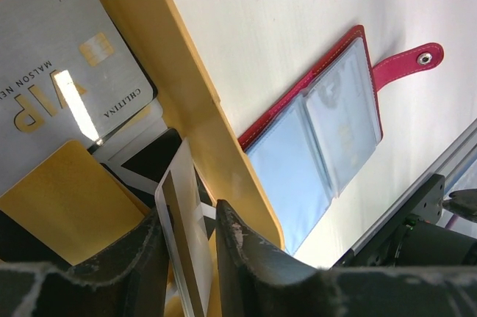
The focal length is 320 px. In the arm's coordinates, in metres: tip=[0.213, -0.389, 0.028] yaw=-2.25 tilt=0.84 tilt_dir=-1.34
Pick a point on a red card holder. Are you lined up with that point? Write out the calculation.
Red card holder: at (421, 59)
Where the gripper would land, going straight down: (192, 206)
Gap right in the image ≈ 0.204 m
Gap up in the image ≈ 0.074 m
Image right, in the arm's axes = (cos(yaw), sin(yaw)) = (cos(-2.25), sin(-2.25)) = (-0.628, -0.778)
Image up, in the arm's axes = (-sin(yaw), cos(yaw)) = (0.778, -0.628)
Move = gap right · image right + gap up · image up = 0.204 · (-0.628, -0.778) + 0.074 · (0.778, -0.628) = (-0.071, -0.205) m
Goal = tip + move = (0.213, -0.389) + (-0.071, -0.205) = (0.142, -0.594) m
Distance to move = √((-0.071)² + (-0.205)²) = 0.217 m
Lined up (within 0.02 m)? 0.217 ≥ 0.02, so no
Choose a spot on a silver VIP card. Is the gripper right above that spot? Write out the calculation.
Silver VIP card: at (25, 81)
Where the gripper would land, going straight down: (192, 206)
Gap right in the image ≈ -0.063 m
Gap up in the image ≈ 0.057 m
Image right, in the arm's axes = (cos(yaw), sin(yaw)) = (cos(-2.25), sin(-2.25)) = (-0.628, -0.778)
Image up, in the arm's axes = (-sin(yaw), cos(yaw)) = (0.778, -0.628)
Move = gap right · image right + gap up · image up = -0.063 · (-0.628, -0.778) + 0.057 · (0.778, -0.628) = (0.084, 0.013) m
Goal = tip + move = (0.213, -0.389) + (0.084, 0.013) = (0.297, -0.376) m
Distance to move = √(0.084² + 0.013²) = 0.085 m
Lined up (within 0.02 m)? 0.085 ≥ 0.02, so no
